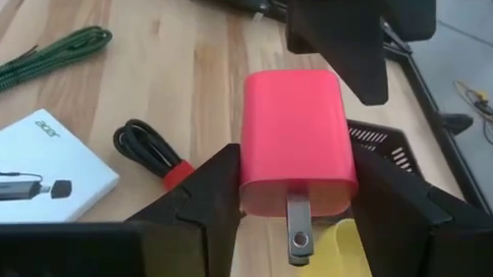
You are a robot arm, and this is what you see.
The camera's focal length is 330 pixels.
best vertical move in the frame to get away from the pink USB charger block located at (297, 144): down
For the pink USB charger block located at (297, 144) versus the metal prong in the camera frame, the vertical direction is up.
